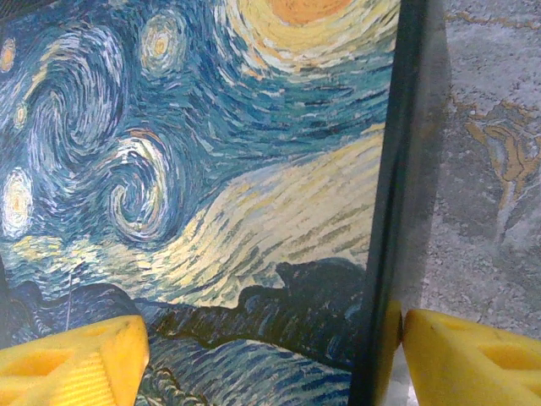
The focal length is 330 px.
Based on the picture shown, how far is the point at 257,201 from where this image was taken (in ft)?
0.296

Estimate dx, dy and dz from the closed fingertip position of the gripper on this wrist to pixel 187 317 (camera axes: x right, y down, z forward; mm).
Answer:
(-27, -1, 6)

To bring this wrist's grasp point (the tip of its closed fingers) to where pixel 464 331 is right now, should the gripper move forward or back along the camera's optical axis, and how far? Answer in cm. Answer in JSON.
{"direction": "back", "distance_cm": 1.8}

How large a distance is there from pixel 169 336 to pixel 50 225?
0.068m

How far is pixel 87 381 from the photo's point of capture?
0.218ft

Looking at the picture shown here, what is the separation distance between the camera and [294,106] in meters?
0.087

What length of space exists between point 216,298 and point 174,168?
0.041 m

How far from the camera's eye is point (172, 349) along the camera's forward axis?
4.00 inches

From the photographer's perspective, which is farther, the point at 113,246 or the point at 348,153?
the point at 113,246

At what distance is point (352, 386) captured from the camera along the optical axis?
80 millimetres

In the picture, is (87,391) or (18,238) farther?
(18,238)

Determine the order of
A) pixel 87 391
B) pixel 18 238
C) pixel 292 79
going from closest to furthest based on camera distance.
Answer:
pixel 87 391 < pixel 292 79 < pixel 18 238

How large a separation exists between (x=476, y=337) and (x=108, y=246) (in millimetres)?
112

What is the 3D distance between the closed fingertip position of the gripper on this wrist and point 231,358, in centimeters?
1.5

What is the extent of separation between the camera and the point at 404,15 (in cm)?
7.5

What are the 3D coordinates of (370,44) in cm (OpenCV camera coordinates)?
(2.3, -3.7, 7.8)

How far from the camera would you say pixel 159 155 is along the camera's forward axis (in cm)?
10.3

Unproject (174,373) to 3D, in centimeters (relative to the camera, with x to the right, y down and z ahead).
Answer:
(-3.0, 5.3, 10.1)

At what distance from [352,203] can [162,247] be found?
60 mm

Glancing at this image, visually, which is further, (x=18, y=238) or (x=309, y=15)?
(x=18, y=238)

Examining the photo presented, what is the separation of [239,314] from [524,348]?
67 mm

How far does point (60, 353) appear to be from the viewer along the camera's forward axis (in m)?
0.071

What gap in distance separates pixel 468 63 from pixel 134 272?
146 millimetres

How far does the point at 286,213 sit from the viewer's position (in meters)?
0.087

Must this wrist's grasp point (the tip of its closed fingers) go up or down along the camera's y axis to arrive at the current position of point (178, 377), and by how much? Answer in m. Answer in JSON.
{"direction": "down", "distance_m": 0.018}

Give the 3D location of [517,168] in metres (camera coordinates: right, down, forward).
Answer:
(0.089, -0.012, 0.118)

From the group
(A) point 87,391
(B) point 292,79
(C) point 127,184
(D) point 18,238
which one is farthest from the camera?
(D) point 18,238
